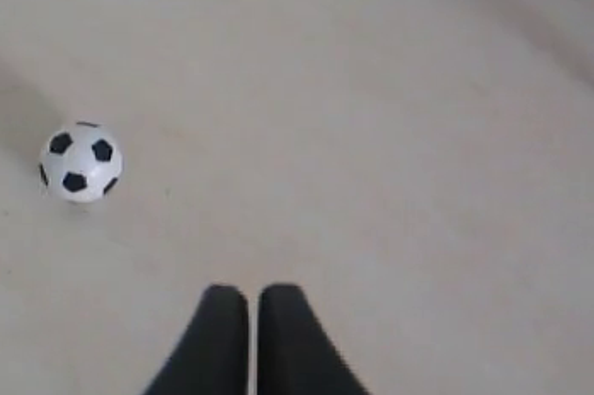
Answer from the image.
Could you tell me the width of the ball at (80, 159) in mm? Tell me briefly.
Something like 33 mm.

